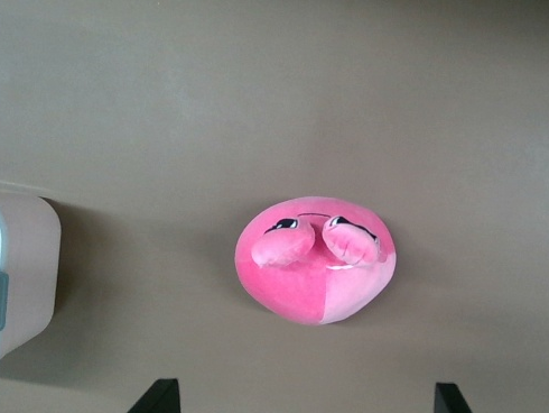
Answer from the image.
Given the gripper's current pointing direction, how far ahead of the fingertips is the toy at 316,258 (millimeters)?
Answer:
Roughly 256 mm ahead of the tips.
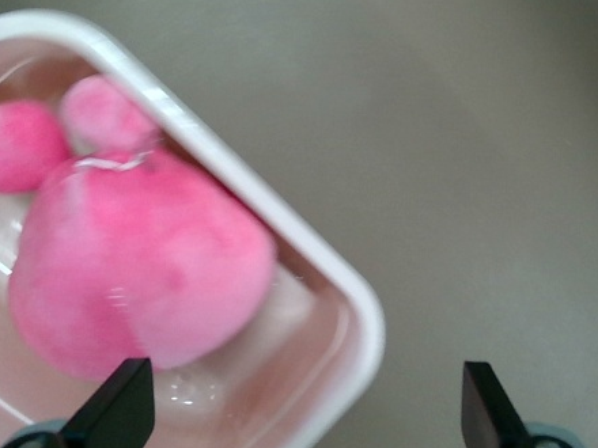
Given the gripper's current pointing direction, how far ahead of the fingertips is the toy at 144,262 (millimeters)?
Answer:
Roughly 162 mm ahead of the tips.
